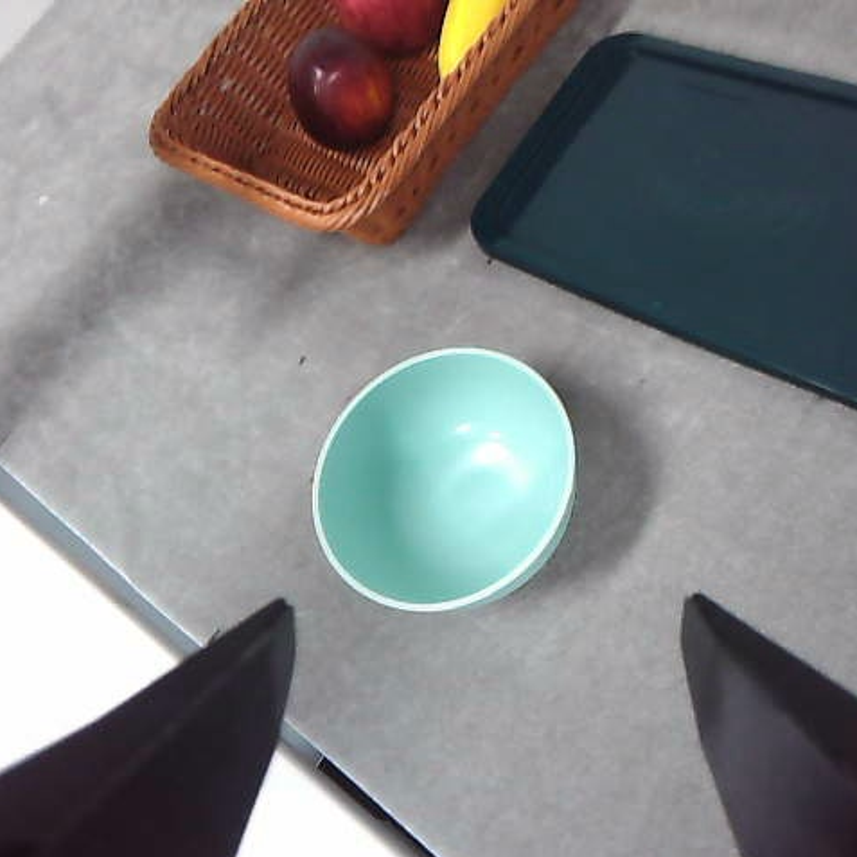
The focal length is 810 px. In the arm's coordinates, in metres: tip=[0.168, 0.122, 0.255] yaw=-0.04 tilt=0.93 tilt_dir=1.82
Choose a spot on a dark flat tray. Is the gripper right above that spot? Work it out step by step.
Dark flat tray: at (777, 216)
Spot straight below the gripper: (692, 781)
Offset right in the image ≈ 0.073 m
Offset up in the image ≈ 0.255 m
Image right, in the arm's axes = (cos(yaw), sin(yaw)) = (cos(-0.04), sin(-0.04)) = (0.999, -0.040)
Image up, in the arm's axes = (-sin(yaw), cos(yaw)) = (0.040, 0.999)
Move = offset right * image right + offset up * image up = 0.073 * (0.999, -0.040) + 0.255 * (0.040, 0.999) = (0.083, 0.252) m
Goal = tip + move = (0.168, 0.122) + (0.083, 0.252) = (0.251, 0.374) m
Length of the move = sqrt(0.083^2 + 0.252^2) = 0.265 m
Lined up (within 0.02 m)? 0.265 >= 0.02, so no
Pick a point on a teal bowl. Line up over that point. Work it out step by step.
Teal bowl: at (444, 480)
Spot straight below the gripper: (692, 781)
Offset right in the image ≈ -0.104 m
Offset up in the image ≈ 0.139 m
Image right, in the arm's axes = (cos(yaw), sin(yaw)) = (cos(-0.04), sin(-0.04)) = (0.999, -0.040)
Image up, in the arm's axes = (-sin(yaw), cos(yaw)) = (0.040, 0.999)
Move = offset right * image right + offset up * image up = -0.104 * (0.999, -0.040) + 0.139 * (0.040, 0.999) = (-0.098, 0.143) m
Goal = tip + move = (0.168, 0.122) + (-0.098, 0.143) = (0.070, 0.265) m
Length of the move = sqrt((-0.098)^2 + 0.143^2) = 0.173 m
Lined up to begin with (within 0.02 m)? 0.173 >= 0.02, so no
